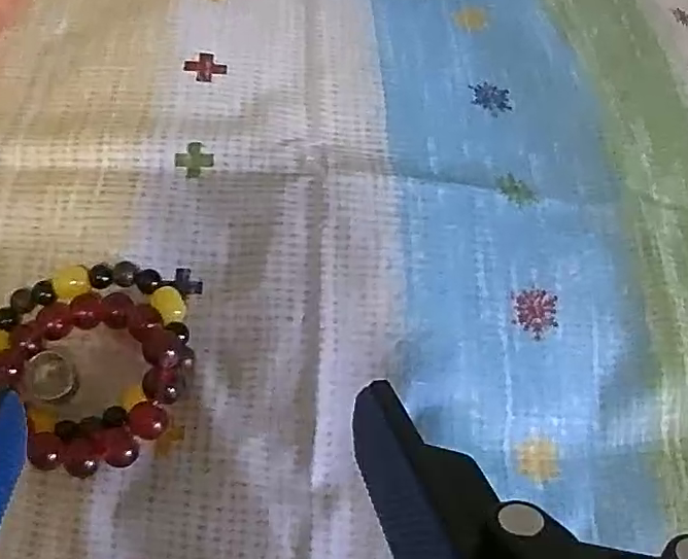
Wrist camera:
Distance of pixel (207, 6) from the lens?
I'd say 0.310 m.
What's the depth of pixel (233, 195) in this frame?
The camera is 0.255 m from pixel (233, 195).
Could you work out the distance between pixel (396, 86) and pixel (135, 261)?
About 0.151 m, straight-line.
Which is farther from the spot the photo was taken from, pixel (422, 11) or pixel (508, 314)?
It's pixel (422, 11).
